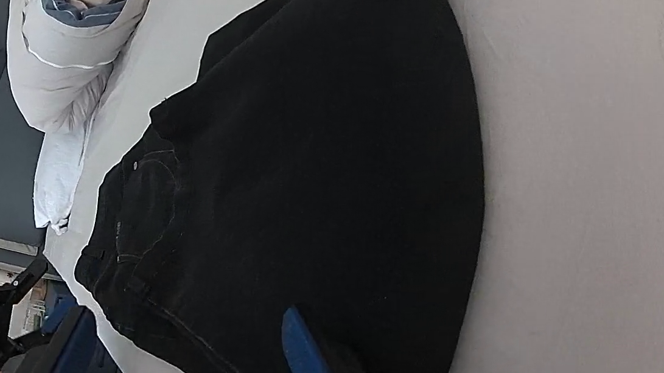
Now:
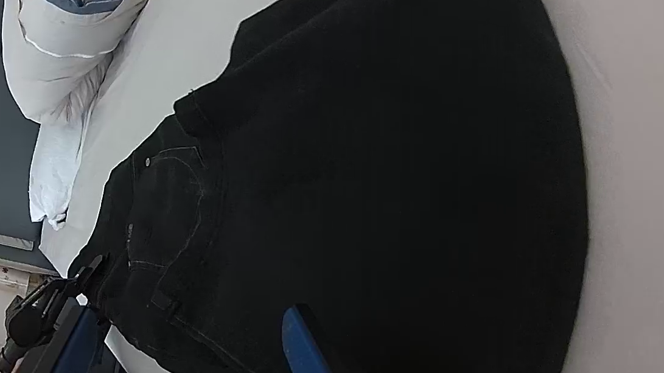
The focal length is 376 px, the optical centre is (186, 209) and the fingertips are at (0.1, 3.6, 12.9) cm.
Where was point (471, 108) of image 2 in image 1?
[392, 101]
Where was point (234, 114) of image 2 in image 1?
[201, 119]
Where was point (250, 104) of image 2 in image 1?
[214, 109]
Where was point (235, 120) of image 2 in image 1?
[202, 124]
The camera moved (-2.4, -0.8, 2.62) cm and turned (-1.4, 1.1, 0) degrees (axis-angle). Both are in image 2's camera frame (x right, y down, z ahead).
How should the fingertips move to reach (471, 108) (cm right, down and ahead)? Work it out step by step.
In image 1: (392, 101)
Lens distortion: too large to triangulate
Depth by eye ≈ 10.9 cm
Right of the camera ≈ 10.9 cm
Down from the camera ≈ -3.9 cm
From the fingertips = (right, down, depth) − fingertips = (10.9, -3.9, 10.9) − (0.1, 3.6, 12.9) = (10.8, -7.5, -2.0) cm
If I closed now, would that point be between the fingertips? no
